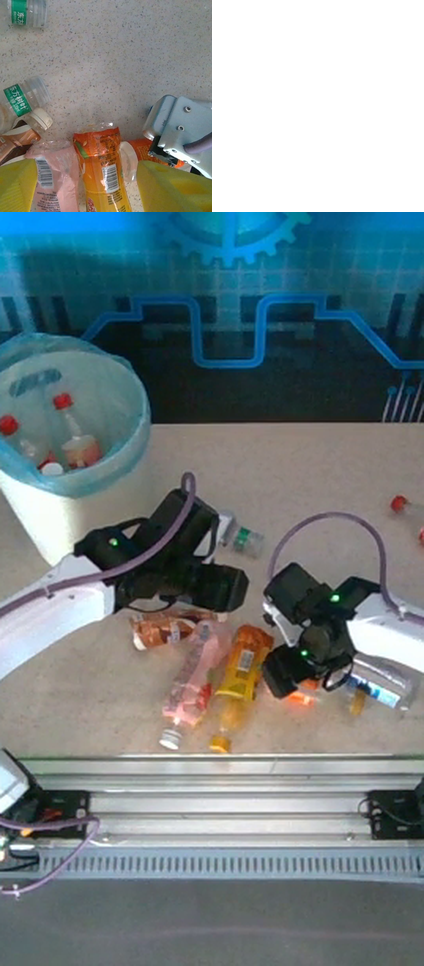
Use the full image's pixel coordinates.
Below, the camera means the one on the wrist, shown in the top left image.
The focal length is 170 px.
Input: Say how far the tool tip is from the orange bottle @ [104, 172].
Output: 12.7 cm from the fingertips.
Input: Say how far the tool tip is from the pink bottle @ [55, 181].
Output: 11.0 cm from the fingertips.
